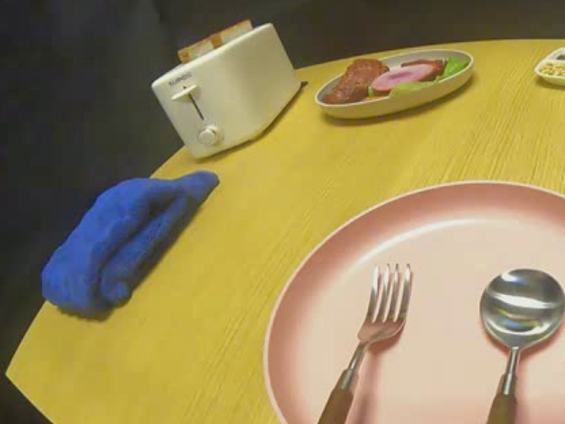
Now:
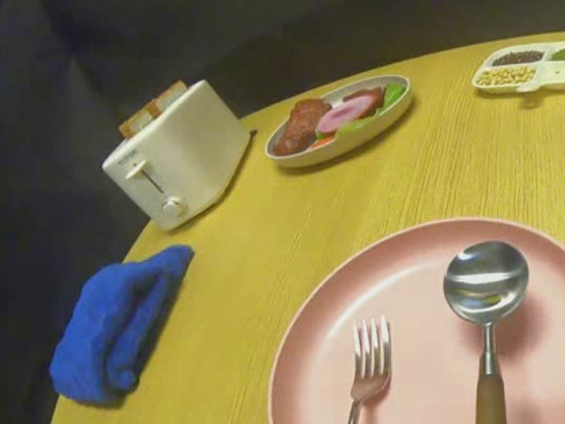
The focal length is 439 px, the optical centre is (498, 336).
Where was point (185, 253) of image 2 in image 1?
[210, 180]
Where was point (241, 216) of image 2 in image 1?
[276, 155]
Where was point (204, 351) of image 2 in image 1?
[206, 278]
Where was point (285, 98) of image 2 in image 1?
[344, 57]
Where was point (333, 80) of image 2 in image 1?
[396, 48]
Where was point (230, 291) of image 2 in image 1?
[248, 224]
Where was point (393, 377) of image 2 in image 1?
[405, 326]
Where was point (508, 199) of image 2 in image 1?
[555, 179]
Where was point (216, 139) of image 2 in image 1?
[268, 80]
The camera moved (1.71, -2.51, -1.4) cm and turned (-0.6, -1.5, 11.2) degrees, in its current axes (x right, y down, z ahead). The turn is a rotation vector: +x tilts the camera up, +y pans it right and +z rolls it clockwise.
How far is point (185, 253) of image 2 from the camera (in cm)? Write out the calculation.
Match in image 1: (210, 180)
Lens distortion: too large to triangulate
Depth ~ 38.2 cm
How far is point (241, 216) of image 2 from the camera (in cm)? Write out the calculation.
Match in image 1: (276, 155)
Lens distortion: too large to triangulate
Depth ~ 41.2 cm
